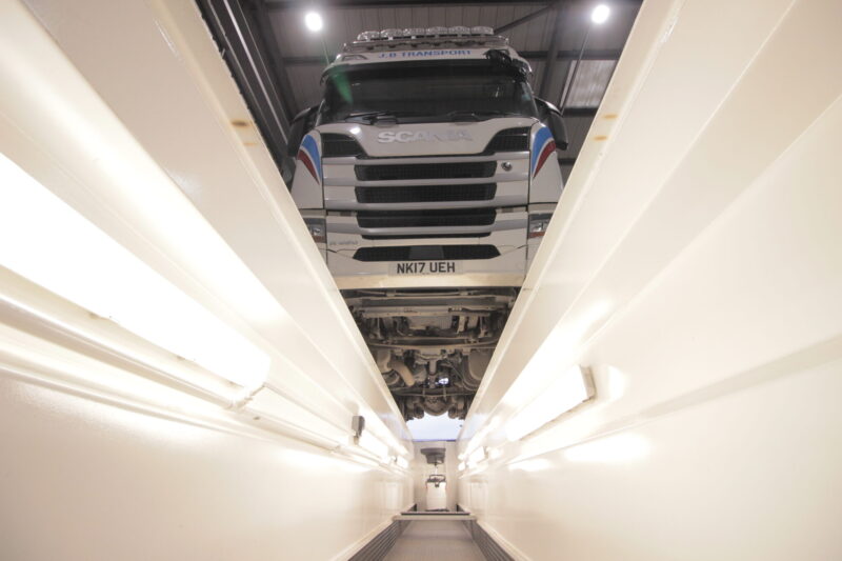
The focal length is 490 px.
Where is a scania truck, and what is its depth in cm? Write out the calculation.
Position in the image: (428, 198)
Endpoints: (425, 31), (432, 413)
Size in pixels = sqrt((432 - 425)^2 + (413 - 31)^2) = 382 px
Physical size: about 320.0 cm
Distance = focal length * physical size / size in pixels = 490 * 320.0 / 382 = 410.5 cm
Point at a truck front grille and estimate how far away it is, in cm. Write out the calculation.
Position in the image: (426, 253)
Endpoints: (354, 254), (499, 252)
Size in pixels = sqrt((499 - 354)^2 + (254 - 252)^2) = 145 px
Physical size: about 117.8 cm
Distance = focal length * physical size / size in pixels = 490 * 117.8 / 145 = 398.1 cm
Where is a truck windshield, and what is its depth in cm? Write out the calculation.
Position in the image: (425, 94)
Endpoints: (326, 94), (530, 92)
Size in pixels = sqrt((530 - 326)^2 + (94 - 92)^2) = 204 px
Physical size: about 198.3 cm
Distance = focal length * physical size / size in pixels = 490 * 198.3 / 204 = 476.3 cm
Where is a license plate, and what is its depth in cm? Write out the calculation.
Position in the image: (424, 267)
Endpoints: (389, 267), (460, 267)
Size in pixels = 460 - 389 = 71 px
Physical size: about 55.9 cm
Distance = focal length * physical size / size in pixels = 490 * 55.9 / 71 = 385.8 cm
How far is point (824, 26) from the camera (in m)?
1.434
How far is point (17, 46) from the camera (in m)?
1.399
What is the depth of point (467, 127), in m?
4.063
